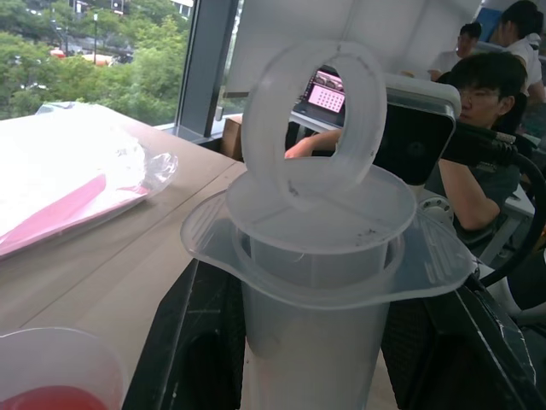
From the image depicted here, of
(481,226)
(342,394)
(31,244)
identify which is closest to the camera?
(342,394)

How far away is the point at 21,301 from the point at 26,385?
12.9cm

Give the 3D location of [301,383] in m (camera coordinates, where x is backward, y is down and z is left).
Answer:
(-0.078, 0.040, -0.006)

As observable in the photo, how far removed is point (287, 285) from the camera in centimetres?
6.5

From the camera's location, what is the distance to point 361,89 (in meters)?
0.063

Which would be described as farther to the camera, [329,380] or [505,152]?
[505,152]

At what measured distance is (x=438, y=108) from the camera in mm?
146

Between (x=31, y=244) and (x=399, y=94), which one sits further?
(x=31, y=244)

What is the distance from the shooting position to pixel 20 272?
0.330m

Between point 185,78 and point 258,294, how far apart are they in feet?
3.517

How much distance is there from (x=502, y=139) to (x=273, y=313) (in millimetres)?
159

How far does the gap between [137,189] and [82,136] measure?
17.6 centimetres

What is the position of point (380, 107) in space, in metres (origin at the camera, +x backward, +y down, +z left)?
(-0.066, -0.019, -0.020)

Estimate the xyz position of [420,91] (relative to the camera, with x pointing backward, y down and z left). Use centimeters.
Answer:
(-14.5, -5.0, -6.2)

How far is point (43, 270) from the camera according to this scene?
0.339m

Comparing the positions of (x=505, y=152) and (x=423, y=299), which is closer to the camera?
(x=423, y=299)

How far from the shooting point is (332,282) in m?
0.065

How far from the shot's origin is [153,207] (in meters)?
0.483

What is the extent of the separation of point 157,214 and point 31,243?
0.501 feet

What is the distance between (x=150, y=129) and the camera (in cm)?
70.9

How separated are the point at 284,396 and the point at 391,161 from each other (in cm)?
11.8

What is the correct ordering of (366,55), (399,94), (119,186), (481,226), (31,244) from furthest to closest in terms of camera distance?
(481,226), (119,186), (31,244), (399,94), (366,55)

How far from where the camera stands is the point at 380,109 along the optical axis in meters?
0.066
